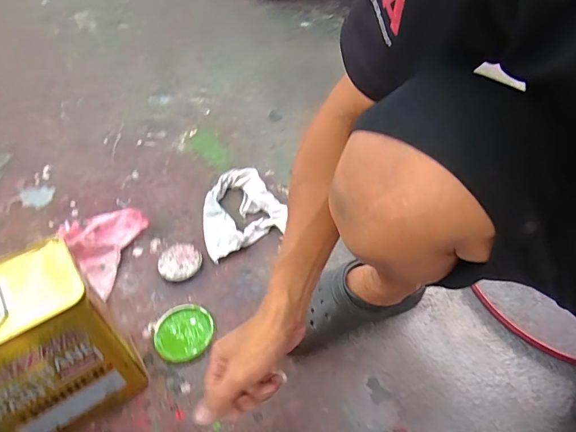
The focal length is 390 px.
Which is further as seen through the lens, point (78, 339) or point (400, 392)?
point (400, 392)

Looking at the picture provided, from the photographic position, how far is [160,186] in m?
0.886

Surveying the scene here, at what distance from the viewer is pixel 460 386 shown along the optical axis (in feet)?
1.891

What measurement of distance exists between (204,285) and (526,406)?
0.528 meters

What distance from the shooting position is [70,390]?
0.472 meters

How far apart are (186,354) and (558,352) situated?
57.4cm

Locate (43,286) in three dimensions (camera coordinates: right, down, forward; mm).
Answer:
(-251, 72, 406)

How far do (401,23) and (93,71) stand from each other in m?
1.275

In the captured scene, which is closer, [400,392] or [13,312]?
[13,312]

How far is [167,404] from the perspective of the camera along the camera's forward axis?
0.572 m

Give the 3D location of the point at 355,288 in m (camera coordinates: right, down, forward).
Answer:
(0.101, 0.108, 0.588)

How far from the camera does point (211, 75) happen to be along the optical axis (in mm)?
1171

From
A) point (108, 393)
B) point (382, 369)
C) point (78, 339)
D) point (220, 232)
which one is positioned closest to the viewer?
point (78, 339)

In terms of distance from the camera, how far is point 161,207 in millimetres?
833

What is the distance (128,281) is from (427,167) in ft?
2.093

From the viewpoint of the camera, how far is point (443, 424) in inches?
21.39

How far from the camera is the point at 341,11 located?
1.495 metres

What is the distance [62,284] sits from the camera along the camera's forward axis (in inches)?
15.84

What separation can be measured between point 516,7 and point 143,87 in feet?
3.653

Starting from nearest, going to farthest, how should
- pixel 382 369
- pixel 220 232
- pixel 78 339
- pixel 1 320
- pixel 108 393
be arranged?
1. pixel 1 320
2. pixel 78 339
3. pixel 108 393
4. pixel 382 369
5. pixel 220 232

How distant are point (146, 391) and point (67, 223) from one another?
0.372 meters

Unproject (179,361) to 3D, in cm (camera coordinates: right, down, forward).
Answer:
(-16.7, 22.4, 61.0)

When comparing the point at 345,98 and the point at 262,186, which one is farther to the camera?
the point at 262,186
